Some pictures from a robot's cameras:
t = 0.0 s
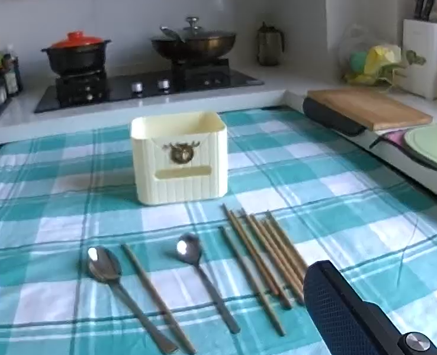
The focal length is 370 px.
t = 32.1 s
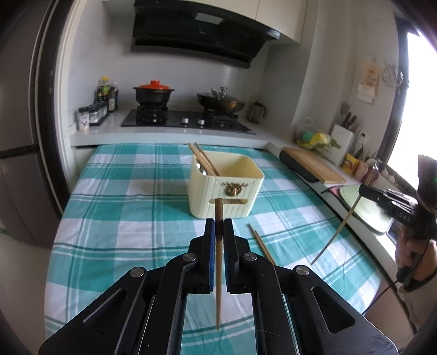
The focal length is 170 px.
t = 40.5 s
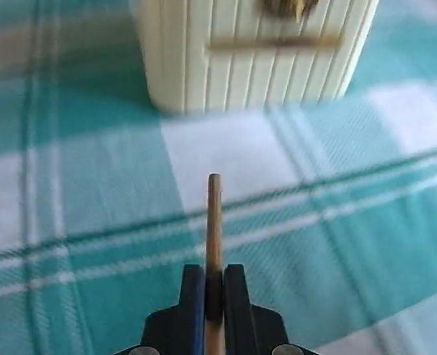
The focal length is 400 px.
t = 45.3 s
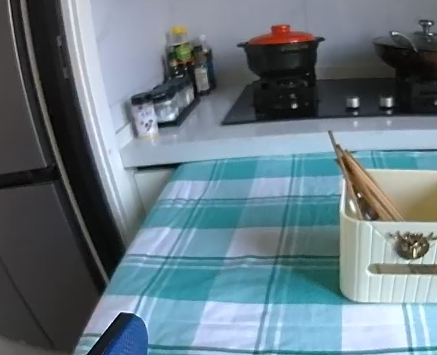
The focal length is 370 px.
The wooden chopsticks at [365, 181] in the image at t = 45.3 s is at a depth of 450 mm.
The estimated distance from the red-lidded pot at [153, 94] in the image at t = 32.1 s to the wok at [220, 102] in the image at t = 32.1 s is 373 mm.
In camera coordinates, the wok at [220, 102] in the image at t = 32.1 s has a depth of 876 mm.
